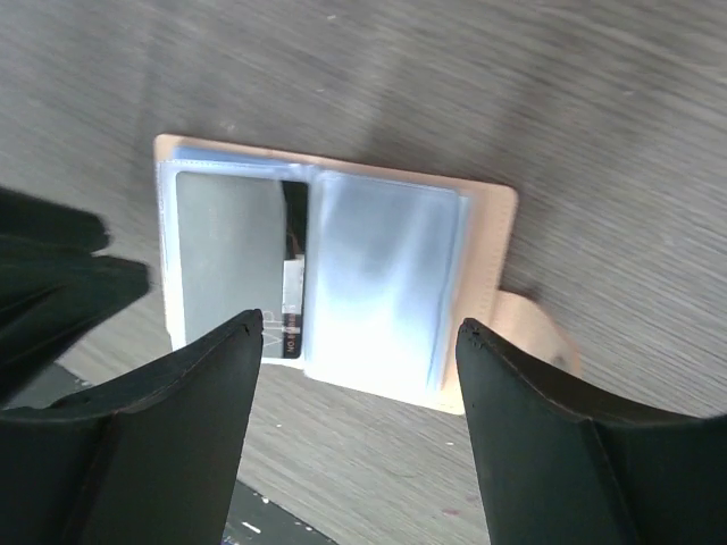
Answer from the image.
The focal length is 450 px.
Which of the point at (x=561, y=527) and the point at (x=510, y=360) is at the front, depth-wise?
the point at (x=561, y=527)

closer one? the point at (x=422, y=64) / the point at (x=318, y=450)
the point at (x=422, y=64)

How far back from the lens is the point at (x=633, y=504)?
roughly 5.7 centimetres

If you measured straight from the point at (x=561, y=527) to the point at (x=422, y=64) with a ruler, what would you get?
roughly 14.5 centimetres

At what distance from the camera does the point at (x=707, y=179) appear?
roughly 14.3 centimetres

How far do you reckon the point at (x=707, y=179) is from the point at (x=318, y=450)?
roughly 20.8 centimetres

